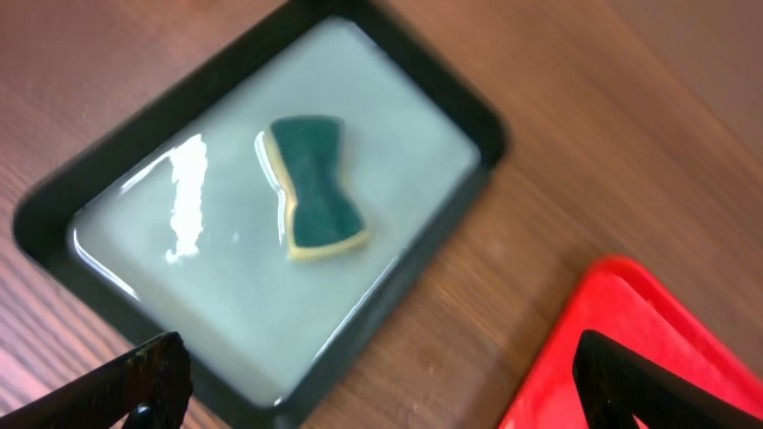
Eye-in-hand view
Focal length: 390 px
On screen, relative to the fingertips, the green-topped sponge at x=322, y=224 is higher.
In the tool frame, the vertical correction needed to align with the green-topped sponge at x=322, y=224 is 1.6 inches down.
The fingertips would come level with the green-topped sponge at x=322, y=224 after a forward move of 5.8 inches.
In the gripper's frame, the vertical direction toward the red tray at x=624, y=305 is down.
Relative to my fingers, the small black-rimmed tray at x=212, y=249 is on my left.
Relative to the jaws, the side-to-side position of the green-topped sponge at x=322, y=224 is 1.5 inches to the left.
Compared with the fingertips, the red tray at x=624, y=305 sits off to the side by 8.3 inches to the right.
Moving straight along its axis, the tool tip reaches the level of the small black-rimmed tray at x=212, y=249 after 5.7 inches.
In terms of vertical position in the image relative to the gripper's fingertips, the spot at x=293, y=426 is further down.
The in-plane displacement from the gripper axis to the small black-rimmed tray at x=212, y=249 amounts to 4.3 inches to the left and 2.3 inches down.
